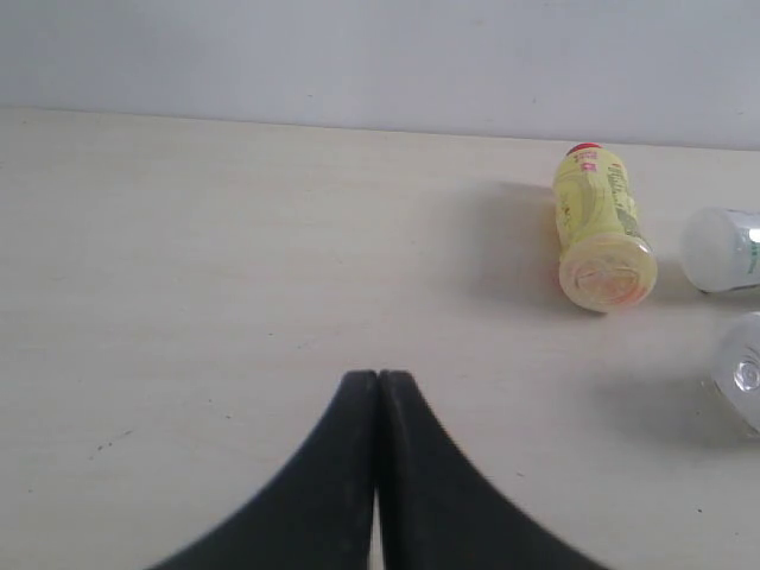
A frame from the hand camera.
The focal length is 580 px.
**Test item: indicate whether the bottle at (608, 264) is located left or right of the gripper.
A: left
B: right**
B: right

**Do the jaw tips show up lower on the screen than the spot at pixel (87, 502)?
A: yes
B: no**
B: no

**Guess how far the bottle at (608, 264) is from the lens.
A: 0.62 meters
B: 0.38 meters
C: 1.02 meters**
B: 0.38 meters

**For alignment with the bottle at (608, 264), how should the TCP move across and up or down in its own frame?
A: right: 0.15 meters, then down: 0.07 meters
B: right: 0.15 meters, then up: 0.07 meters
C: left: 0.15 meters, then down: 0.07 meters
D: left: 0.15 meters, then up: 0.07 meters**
A: right: 0.15 meters, then down: 0.07 meters

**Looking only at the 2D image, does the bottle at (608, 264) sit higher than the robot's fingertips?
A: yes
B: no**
A: yes

